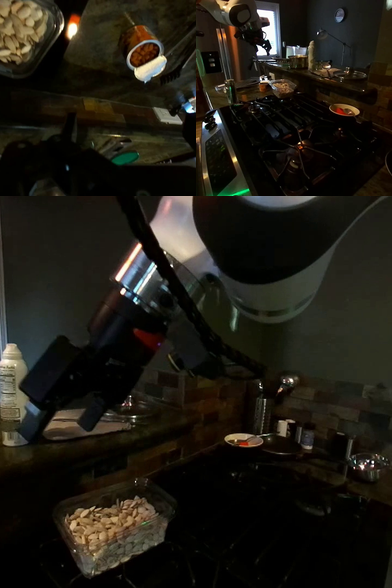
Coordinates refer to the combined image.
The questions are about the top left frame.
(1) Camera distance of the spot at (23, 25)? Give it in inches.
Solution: 11.2 inches
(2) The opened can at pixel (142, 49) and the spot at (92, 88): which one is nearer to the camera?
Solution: the opened can at pixel (142, 49)
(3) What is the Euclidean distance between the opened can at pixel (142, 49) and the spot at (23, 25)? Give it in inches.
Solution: 10.0 inches
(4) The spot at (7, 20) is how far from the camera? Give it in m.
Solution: 0.276 metres
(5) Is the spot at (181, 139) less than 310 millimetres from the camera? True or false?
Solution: false
